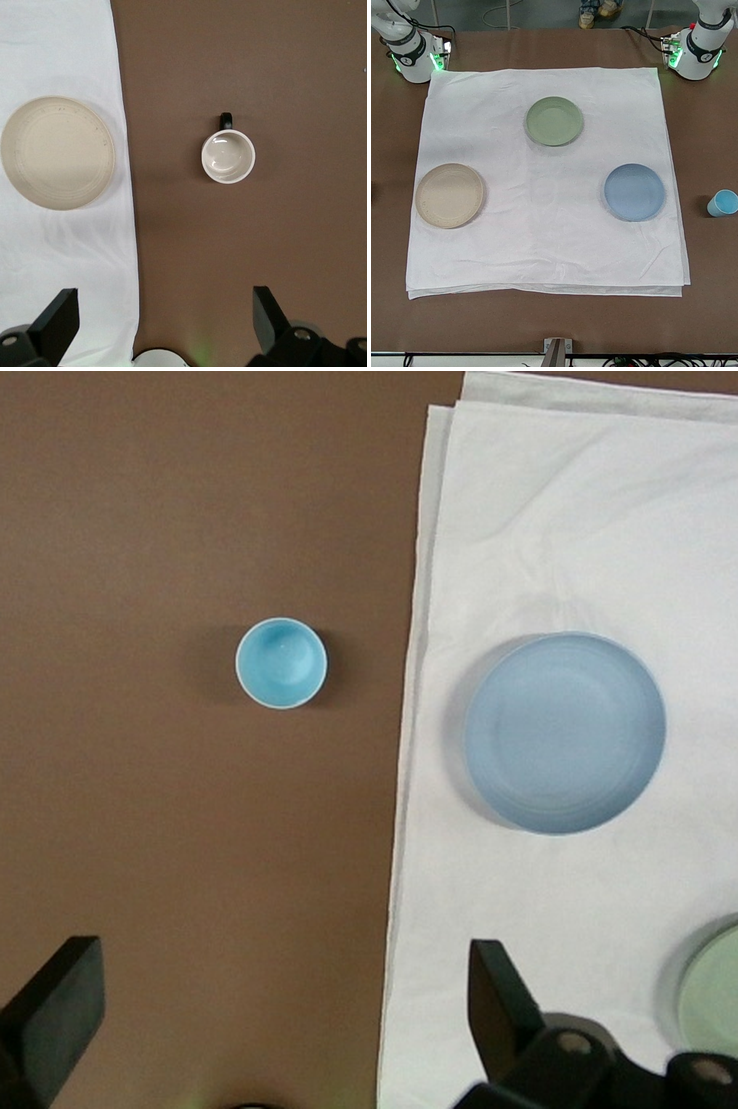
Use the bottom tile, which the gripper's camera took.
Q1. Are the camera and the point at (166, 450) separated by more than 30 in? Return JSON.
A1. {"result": false}

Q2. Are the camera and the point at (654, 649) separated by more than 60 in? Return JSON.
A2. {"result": false}

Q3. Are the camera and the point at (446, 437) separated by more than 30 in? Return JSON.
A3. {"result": false}

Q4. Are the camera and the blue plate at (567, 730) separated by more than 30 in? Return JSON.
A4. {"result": false}

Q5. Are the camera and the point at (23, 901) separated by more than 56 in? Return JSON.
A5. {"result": false}

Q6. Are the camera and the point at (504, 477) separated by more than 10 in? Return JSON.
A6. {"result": true}

